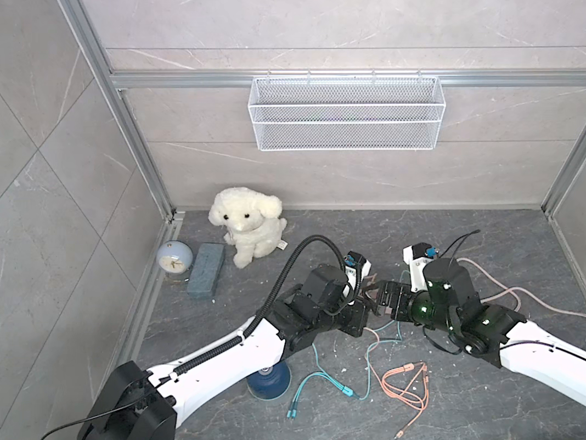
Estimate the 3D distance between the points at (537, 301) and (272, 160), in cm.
80.2
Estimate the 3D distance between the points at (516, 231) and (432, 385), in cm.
55.3
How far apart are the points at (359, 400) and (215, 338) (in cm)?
37.2
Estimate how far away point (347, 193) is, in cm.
122.7
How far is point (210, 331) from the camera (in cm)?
97.7
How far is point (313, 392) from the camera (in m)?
0.879
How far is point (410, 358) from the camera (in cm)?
93.0
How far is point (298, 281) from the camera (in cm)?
106.4
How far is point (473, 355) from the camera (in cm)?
59.4
